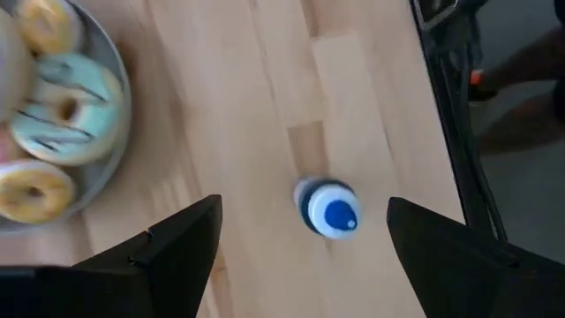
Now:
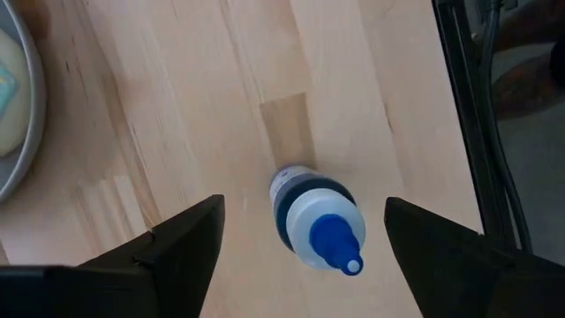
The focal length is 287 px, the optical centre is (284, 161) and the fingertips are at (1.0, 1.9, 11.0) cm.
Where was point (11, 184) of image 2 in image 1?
[102, 182]
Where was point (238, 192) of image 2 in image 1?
[268, 194]
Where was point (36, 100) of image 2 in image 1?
[128, 120]
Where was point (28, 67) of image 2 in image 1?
[126, 97]
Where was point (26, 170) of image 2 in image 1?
[115, 168]
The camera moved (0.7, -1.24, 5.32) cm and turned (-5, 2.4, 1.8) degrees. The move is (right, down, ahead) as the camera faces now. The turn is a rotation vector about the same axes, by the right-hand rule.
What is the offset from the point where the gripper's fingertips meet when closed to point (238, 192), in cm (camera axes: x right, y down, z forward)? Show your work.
Same point in image 1: (268, 194)
Lens distortion: small
With the camera's turn undone = (268, 194) rotated by (5, -2.4, -1.8) degrees = (257, 170)
Disparity in y = 170 - 192 = -22 px
Pixels from centre = 170 - 161 = 9 px
Depth = (focal length * move down - pixels from centre * move ahead) / disparity = (287 * (-1.24) - 9 * 5.32) / (-22) = (-355.88 - 47.88) / (-22) = -403.76 / (-22) = 18.4 cm
Right of the camera = (x - centre x) * depth / focal length = (238 - 284) * 18.4 / 287 = -2.9 cm
Down from the camera = (y - centre y) * depth / focal length = (192 - 161) * 18.4 / 287 = 2.0 cm
Offset = (right, down, depth) - fingertips = (-2.9, 2.0, 18.4) - (1.0, 1.9, 11.0) = (-3.9, 0.1, 7.4) cm
Would closing now pinch that exact spot? no
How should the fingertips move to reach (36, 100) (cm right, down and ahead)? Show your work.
Same point in image 1: (128, 120)
Lens distortion: small
With the camera's turn undone = (128, 120) rotated by (5, -2.4, -1.8) degrees = (108, 98)
Disparity in x = 108 - 36 = 72 px
Pixels from centre = 108 - 284 = -176 px
Depth = (focal length * move right - pixels from centre * move ahead) / disparity = (287 * 0.7 - (-176) * 5.32) / 72 = (200.9 - (-936.32)) / 72 = 1137.22 / 72 = 15.8 cm
Right of the camera: about -13.9 cm
Down from the camera: about -3.4 cm
Offset = (right, down, depth) - fingertips = (-13.9, -3.4, 15.8) - (1.0, 1.9, 11.0) = (-14.9, -5.3, 4.8) cm
Would closing now pinch that exact spot? no
